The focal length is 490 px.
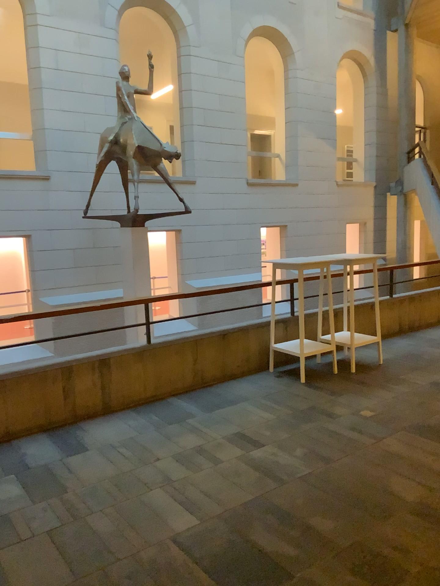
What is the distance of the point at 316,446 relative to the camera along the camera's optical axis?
3.36m

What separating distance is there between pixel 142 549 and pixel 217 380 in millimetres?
2577

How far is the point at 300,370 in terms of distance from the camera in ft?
15.4

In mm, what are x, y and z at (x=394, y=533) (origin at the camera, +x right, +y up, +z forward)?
(859, -1212, 2387)

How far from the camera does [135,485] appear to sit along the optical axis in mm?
2930

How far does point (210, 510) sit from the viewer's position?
2.65 m

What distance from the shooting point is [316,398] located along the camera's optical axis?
14.0 ft

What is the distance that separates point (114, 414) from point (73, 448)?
2.38ft

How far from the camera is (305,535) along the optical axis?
240 cm

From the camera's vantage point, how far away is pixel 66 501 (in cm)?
278

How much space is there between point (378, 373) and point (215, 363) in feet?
5.31

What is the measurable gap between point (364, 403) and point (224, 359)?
1449 millimetres

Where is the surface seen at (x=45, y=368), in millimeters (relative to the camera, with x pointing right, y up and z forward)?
(-1375, -652, 3865)

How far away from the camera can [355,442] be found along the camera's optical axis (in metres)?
3.39

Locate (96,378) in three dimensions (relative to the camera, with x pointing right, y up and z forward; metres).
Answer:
(-1.04, -0.77, 4.12)

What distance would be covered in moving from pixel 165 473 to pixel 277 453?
0.77 meters

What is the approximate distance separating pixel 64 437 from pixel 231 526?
66.4 inches

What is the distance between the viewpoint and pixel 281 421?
381 cm
